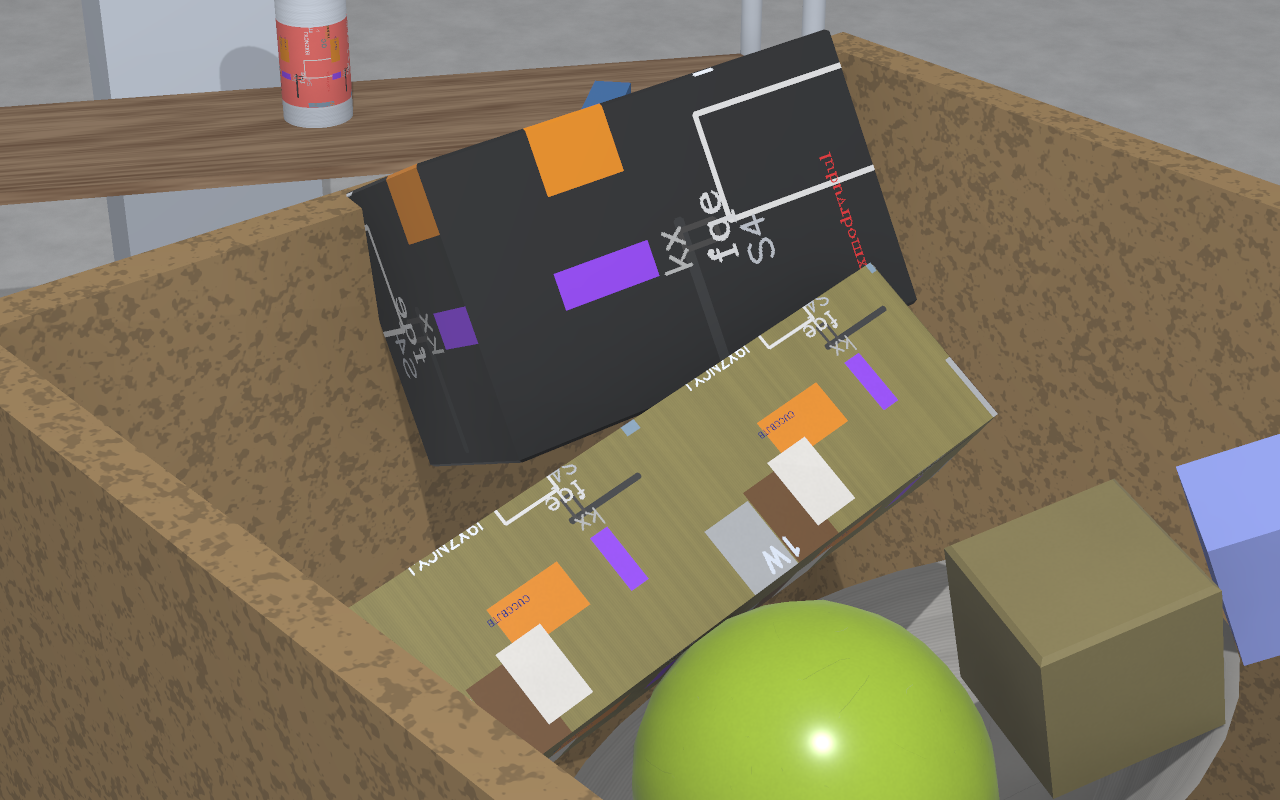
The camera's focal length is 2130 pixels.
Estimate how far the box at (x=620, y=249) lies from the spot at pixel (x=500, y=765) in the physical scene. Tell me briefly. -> Approximately 19.6 cm.
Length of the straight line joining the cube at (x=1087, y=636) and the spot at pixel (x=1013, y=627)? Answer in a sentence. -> It comes to 1.6 cm.
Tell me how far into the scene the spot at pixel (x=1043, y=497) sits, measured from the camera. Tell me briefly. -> Looks like 62.7 cm.
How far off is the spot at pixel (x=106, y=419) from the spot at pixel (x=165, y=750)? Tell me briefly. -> approx 10.0 cm
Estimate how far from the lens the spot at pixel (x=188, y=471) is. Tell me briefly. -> Maybe 52.4 cm.
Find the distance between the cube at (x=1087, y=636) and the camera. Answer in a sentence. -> I'd estimate 44.3 cm.
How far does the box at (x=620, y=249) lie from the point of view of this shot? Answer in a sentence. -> Its depth is about 51.2 cm.
